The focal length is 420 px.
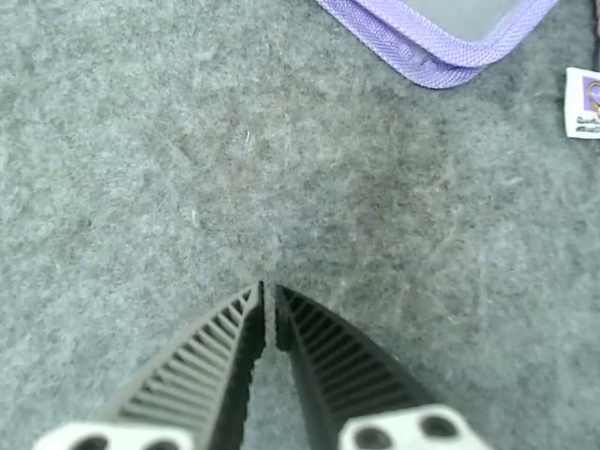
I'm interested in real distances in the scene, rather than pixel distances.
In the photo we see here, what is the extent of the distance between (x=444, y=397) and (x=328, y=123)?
11.1 centimetres

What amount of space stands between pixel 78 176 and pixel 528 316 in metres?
0.177

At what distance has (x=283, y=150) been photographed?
16.9cm

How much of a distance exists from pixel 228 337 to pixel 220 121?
3.82 inches

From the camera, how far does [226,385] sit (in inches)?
3.47

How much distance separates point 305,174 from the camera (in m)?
0.167

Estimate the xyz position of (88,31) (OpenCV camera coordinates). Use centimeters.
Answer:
(-9.1, -8.4, 18.3)

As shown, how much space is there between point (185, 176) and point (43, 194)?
5.4 cm

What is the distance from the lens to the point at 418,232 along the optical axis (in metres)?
0.161

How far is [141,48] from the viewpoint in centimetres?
18.1

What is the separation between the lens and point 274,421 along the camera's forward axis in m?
0.143

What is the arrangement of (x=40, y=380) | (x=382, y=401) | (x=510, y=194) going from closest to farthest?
(x=382, y=401) → (x=40, y=380) → (x=510, y=194)

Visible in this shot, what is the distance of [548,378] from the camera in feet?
0.488

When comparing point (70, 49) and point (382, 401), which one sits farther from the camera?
point (70, 49)

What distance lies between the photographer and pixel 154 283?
15.5cm

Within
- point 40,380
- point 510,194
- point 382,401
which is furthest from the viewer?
point 510,194

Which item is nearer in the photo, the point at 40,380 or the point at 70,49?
the point at 40,380

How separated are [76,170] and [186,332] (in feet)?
0.309

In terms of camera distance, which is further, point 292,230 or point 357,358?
point 292,230

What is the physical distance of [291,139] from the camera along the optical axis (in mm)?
171

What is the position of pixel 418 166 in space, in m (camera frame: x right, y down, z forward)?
(0.048, -0.024, 0.168)

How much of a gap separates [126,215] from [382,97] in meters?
0.113

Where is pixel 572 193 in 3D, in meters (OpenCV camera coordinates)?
(0.107, -0.013, 0.166)
